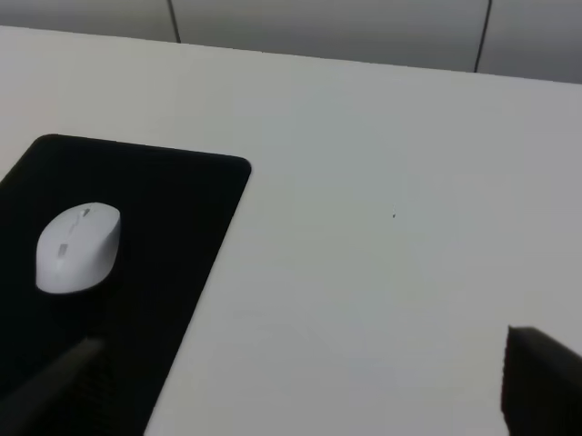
What direction, left or right, puts the gripper in line with the mouse?
Left.

how far is the mouse in front of gripper along the direction its pointing
About 30.3 cm.

